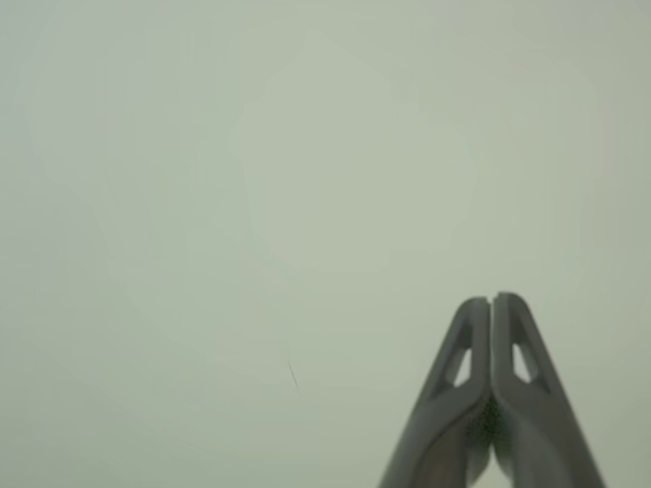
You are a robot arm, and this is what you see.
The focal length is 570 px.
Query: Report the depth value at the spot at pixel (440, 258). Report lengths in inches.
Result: 33
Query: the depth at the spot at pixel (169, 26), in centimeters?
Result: 77
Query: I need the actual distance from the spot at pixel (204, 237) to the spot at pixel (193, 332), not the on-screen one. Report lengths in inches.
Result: 7
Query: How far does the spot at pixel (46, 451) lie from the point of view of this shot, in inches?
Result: 46
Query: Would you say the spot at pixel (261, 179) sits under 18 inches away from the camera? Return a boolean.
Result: False
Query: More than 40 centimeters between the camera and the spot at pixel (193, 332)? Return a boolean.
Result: True
